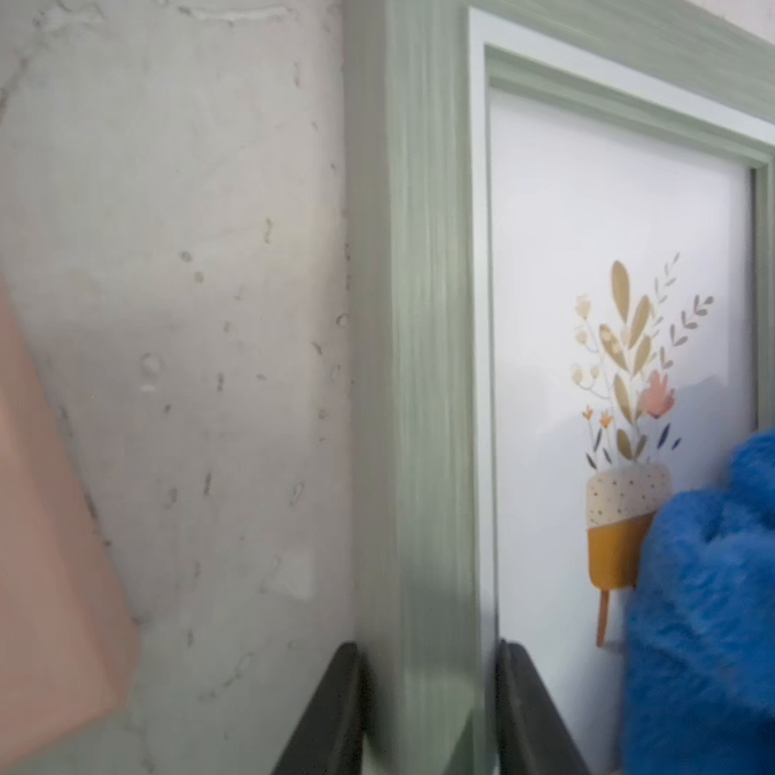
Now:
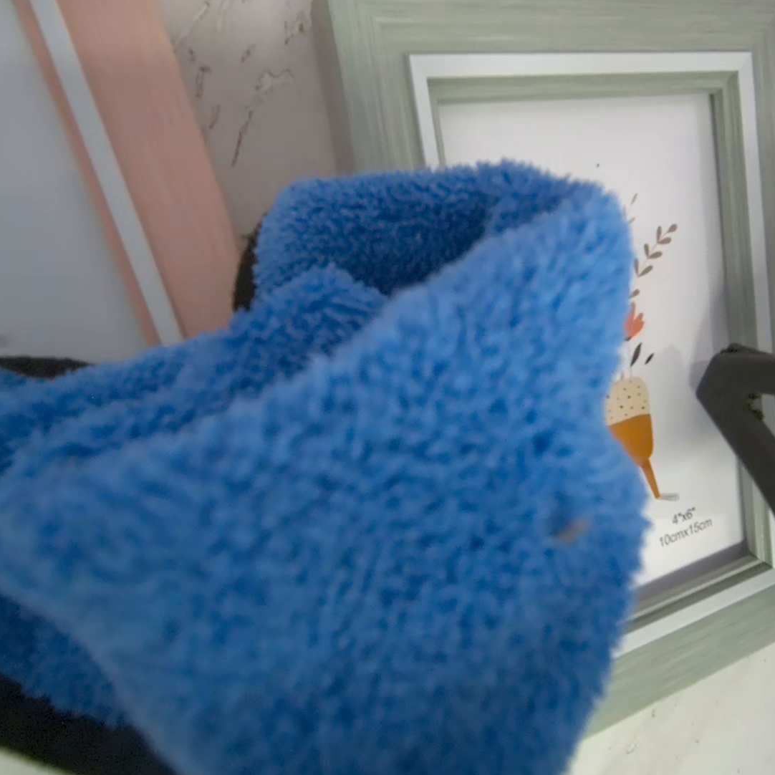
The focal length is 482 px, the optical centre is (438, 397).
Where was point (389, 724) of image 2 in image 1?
moved
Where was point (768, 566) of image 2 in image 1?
hidden
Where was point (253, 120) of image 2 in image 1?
[0, 33]
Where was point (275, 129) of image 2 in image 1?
[43, 53]
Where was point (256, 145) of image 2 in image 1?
[3, 73]
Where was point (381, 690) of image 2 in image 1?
moved
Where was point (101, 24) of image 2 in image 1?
out of view
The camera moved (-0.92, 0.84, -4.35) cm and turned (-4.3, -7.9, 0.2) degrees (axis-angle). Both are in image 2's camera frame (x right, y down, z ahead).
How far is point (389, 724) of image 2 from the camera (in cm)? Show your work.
Same point in image 1: it moved, so can't triangulate
Estimated depth ~ 5.2 cm
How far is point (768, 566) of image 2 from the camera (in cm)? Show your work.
Same point in image 1: hidden, so can't triangulate
Estimated depth ~ 18.4 cm
